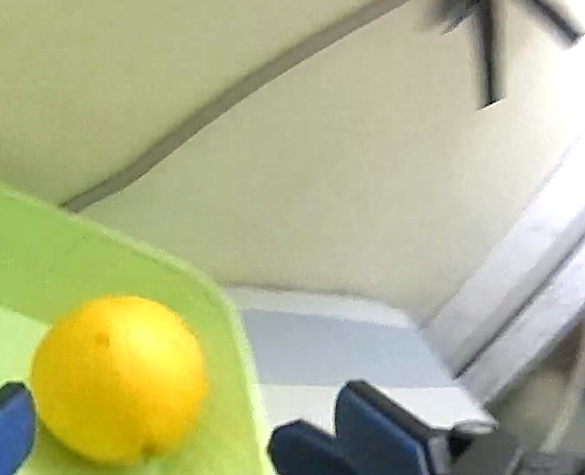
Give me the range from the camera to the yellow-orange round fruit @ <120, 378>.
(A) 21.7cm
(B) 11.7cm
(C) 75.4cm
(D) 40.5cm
A
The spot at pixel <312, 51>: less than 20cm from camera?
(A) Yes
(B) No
B
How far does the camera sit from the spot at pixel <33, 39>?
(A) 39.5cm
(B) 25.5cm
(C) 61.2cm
B
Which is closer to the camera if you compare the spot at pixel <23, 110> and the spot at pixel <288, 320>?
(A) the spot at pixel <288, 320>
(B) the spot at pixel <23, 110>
B
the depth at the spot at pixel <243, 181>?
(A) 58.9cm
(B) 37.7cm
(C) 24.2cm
B
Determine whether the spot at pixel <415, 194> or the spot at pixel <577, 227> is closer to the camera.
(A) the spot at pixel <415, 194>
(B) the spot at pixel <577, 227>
A
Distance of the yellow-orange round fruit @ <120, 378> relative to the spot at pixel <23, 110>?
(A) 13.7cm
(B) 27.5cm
A
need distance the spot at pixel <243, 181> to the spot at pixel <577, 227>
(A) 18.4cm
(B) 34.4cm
B
